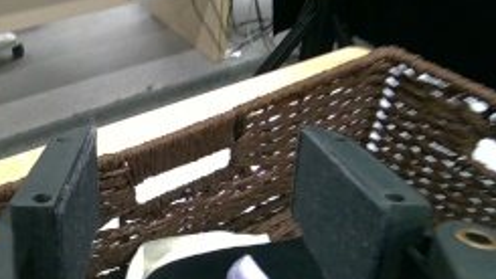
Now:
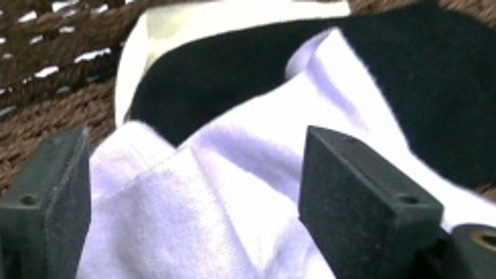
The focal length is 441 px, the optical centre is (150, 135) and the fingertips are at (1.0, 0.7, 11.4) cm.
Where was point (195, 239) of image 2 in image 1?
out of view
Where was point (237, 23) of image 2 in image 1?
[200, 249]
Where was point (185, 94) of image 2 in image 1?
out of view
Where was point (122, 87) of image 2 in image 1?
out of view
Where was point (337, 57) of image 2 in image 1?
[251, 270]
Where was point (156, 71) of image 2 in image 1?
out of view
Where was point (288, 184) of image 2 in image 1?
out of view
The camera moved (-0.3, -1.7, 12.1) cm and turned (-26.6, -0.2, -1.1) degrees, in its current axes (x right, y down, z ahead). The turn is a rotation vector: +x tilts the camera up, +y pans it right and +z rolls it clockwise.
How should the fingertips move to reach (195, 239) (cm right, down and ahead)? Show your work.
Same point in image 1: out of view, so can't triangulate
Depth: about 12.1 cm
Right of the camera = (x - centre x) * depth / focal length = (195 - 150) * 12.1 / 441 = 1.2 cm
Down from the camera = (y - centre y) * depth / focal length = (239 - 135) * 12.1 / 441 = 2.9 cm
From the fingertips = (right, down, depth) - fingertips = (1.2, 2.9, 12.1) - (1.0, 0.7, 11.4) = (0.2, 2.2, 0.7) cm
Would the fingertips close on that exact spot? no
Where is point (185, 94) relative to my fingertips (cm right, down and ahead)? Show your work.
Same point in image 1: out of view, so can't triangulate
Depth: about 18.1 cm
Right of the camera = (x - centre x) * depth / focal length = (185 - 150) * 18.1 / 441 = 1.4 cm
Down from the camera = (y - centre y) * depth / focal length = (94 - 135) * 18.1 / 441 = -1.7 cm
From the fingertips = (right, down, depth) - fingertips = (1.4, -1.7, 18.1) - (1.0, 0.7, 11.4) = (0.4, -2.4, 6.7) cm
Would the fingertips close on that exact spot? no
